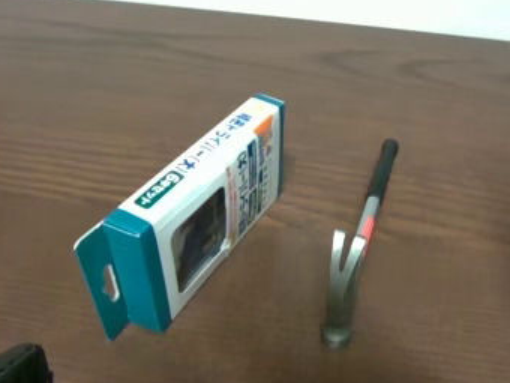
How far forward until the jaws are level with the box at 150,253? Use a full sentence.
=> The approach-axis offset between the TCP and the box at 150,253 is 11.8 centimetres.
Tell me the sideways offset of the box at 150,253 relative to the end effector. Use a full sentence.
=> The lateral move that lines the hand up with the box at 150,253 is 7.9 centimetres left.
